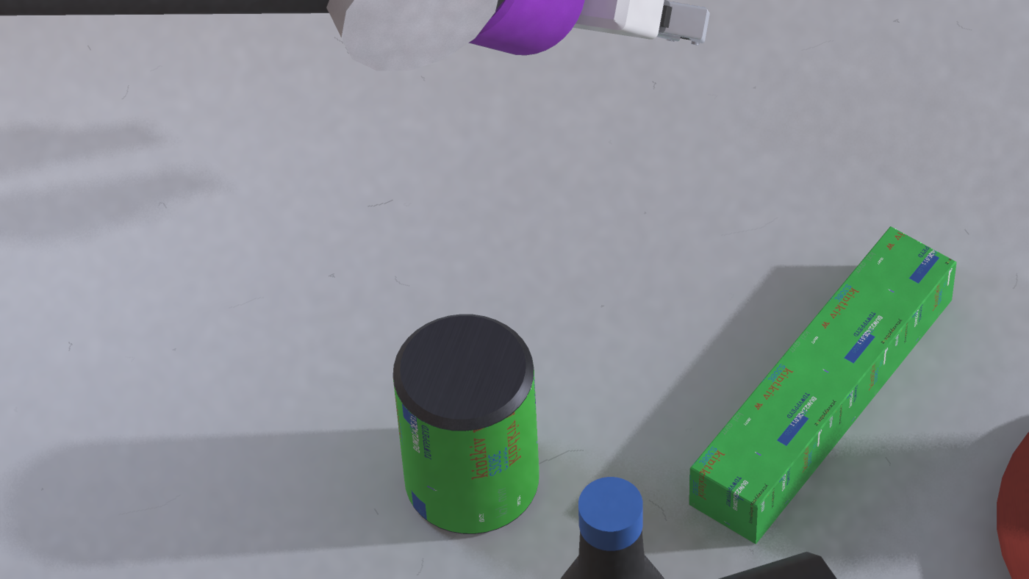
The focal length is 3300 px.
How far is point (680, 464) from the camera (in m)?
1.81
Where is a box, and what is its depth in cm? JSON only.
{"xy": [821, 385], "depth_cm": 179.6}
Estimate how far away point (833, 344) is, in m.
1.81
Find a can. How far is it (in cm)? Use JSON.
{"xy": [467, 422], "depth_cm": 170.4}
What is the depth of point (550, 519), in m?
1.80
